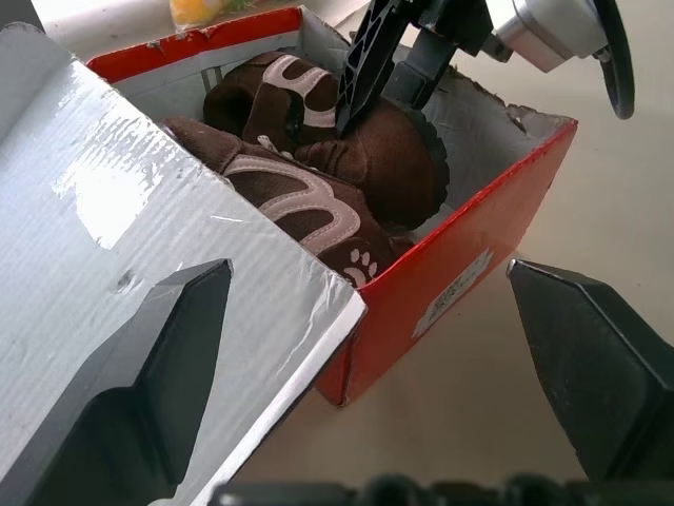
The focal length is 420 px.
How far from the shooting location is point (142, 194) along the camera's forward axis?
0.497 feet

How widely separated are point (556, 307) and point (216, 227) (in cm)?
9.9

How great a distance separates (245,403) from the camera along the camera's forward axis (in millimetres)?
110

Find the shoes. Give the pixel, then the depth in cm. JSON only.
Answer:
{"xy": [348, 157], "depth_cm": 21.3}

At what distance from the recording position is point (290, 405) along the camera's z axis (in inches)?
4.00

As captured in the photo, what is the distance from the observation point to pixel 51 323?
14.6cm

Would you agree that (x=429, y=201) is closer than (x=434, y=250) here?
No

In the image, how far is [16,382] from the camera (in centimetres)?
14.4

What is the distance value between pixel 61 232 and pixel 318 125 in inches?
5.37

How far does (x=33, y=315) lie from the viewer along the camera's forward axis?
151 mm

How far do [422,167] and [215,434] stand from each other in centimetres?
15.4

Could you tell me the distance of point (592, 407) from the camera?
0.074 meters

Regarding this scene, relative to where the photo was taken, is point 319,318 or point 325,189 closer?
point 319,318

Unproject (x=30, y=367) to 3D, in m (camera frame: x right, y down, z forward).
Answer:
(-0.107, 0.040, 0.143)

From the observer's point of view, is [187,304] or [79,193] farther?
[79,193]

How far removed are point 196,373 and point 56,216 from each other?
0.126 metres

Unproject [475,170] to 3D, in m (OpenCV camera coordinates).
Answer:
(0.079, -0.048, 0.240)

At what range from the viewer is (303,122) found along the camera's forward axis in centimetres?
23.5
